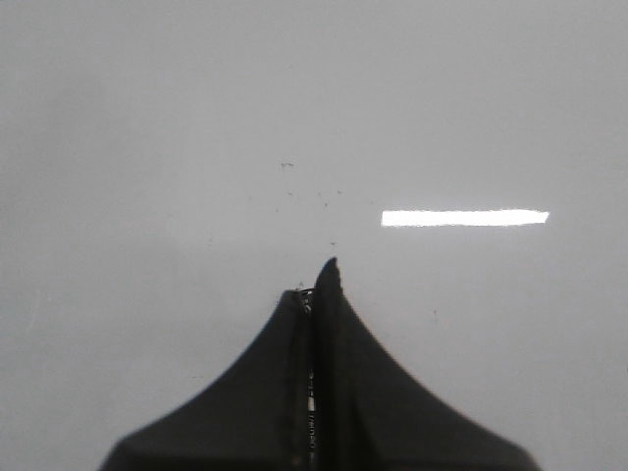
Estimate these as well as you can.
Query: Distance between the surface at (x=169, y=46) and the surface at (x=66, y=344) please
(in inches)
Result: 9.8
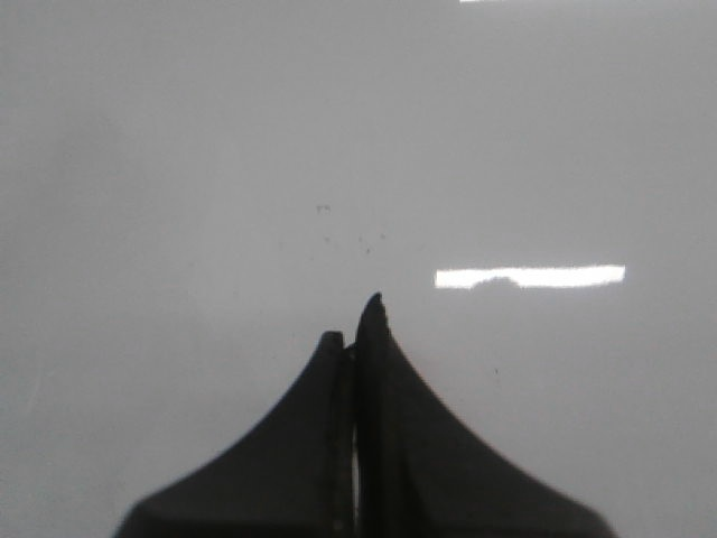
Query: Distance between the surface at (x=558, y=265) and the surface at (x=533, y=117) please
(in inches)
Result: 4.0
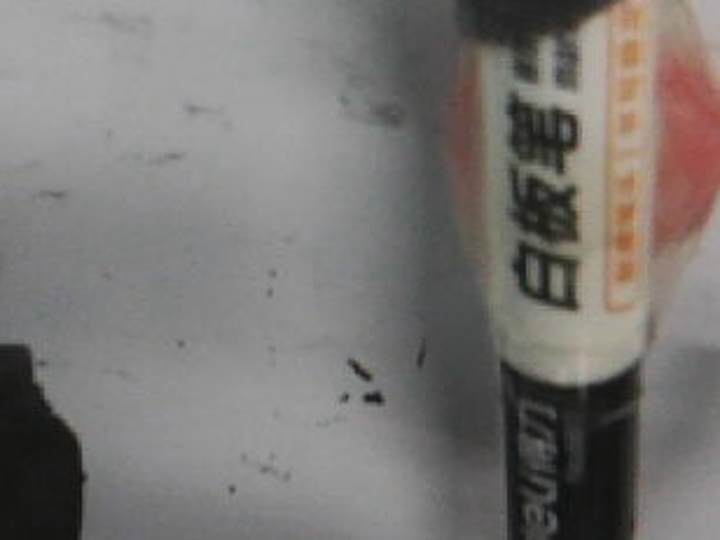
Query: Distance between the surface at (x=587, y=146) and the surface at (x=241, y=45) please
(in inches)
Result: 1.8
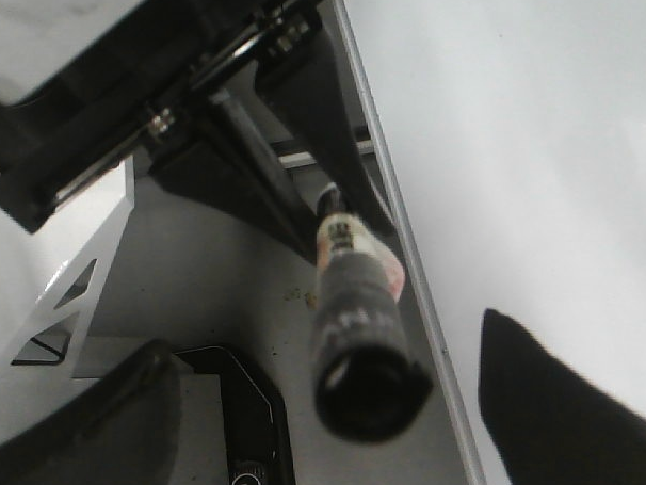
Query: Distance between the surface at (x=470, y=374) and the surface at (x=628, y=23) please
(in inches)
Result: 10.6
